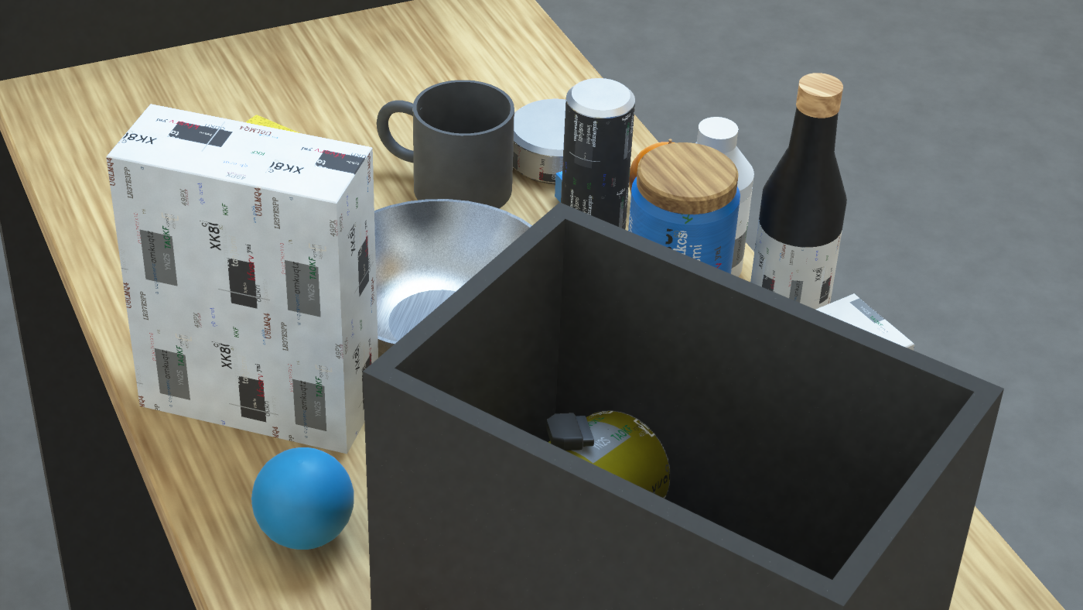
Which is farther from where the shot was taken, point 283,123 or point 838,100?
point 283,123

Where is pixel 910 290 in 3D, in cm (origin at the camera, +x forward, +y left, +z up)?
(289.9, -56.4, 2.2)

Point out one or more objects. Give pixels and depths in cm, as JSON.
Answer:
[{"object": "ball", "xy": [302, 498], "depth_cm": 121.0}, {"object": "can", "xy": [598, 149], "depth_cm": 145.0}]

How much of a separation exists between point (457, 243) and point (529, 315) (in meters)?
0.30

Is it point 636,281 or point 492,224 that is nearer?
point 636,281

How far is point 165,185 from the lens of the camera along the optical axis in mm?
1220

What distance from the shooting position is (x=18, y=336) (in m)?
2.75

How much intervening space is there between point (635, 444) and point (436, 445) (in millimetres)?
163

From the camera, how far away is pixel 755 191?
308.8 centimetres

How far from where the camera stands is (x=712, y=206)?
4.360 feet

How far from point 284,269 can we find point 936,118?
7.314 feet

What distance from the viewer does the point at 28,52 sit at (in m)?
1.68

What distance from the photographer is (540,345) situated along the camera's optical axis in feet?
4.00

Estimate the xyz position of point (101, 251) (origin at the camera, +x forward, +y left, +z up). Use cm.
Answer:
(149.5, 34.7, 4.2)

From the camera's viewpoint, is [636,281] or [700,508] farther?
[700,508]

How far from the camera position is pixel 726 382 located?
3.846 feet

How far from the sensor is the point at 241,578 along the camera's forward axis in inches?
48.49

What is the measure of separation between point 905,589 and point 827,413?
132 mm
